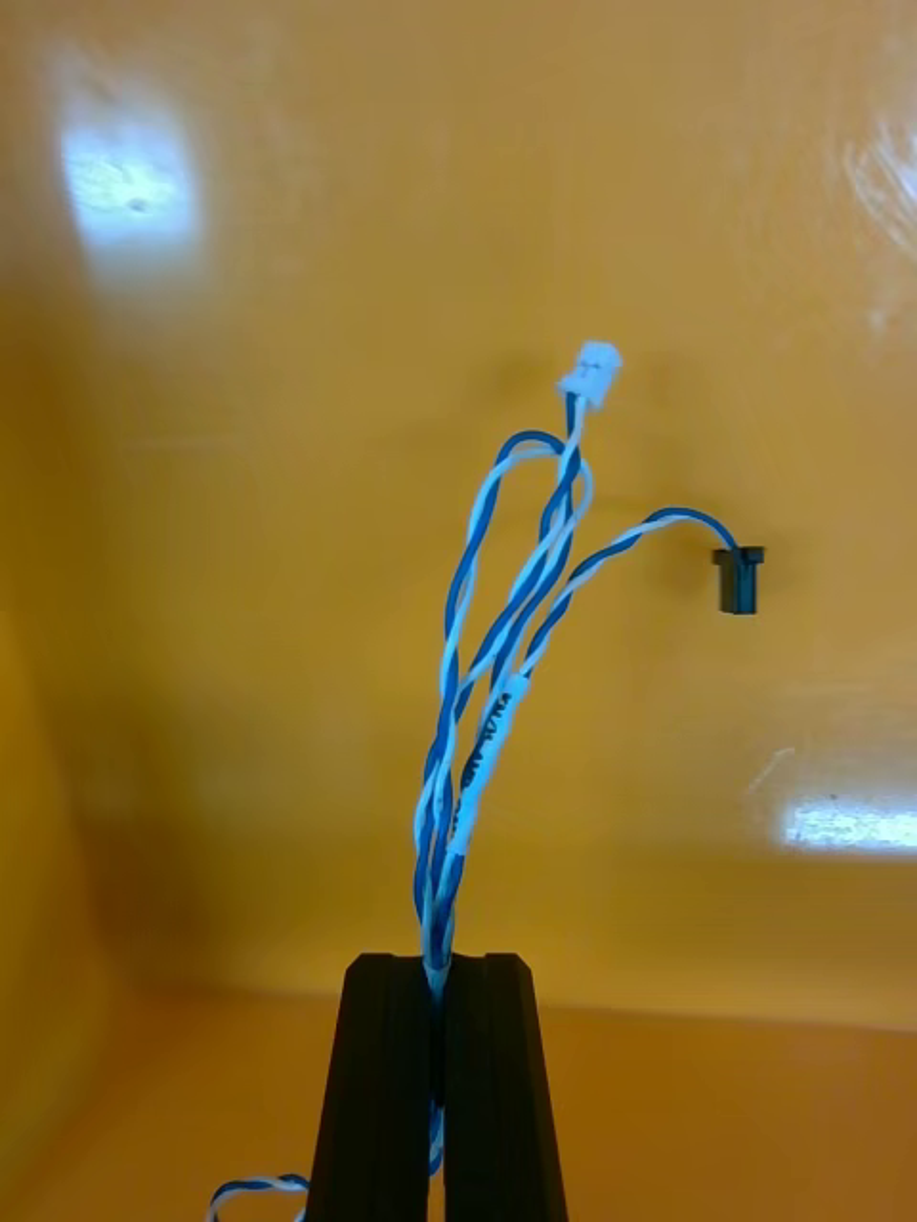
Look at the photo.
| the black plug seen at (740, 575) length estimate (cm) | 1 |
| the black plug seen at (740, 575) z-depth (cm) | 12 |
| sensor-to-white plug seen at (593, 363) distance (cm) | 12 |
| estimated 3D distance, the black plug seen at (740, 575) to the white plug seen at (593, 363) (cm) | 4 |
